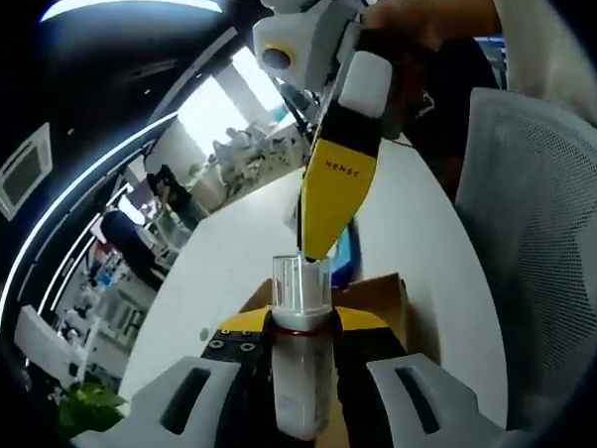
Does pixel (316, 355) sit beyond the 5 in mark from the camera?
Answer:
no
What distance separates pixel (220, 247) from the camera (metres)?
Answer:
0.758 m
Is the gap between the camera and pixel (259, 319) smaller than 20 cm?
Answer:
yes
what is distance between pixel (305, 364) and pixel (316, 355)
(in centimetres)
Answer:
0.7 cm
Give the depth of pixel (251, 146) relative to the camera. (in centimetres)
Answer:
366.9 cm
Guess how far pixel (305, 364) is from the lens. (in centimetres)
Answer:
9.0 cm
